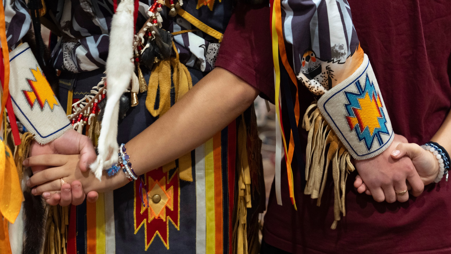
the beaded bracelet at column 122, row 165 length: 62 mm.
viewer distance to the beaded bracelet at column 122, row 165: 787 mm.
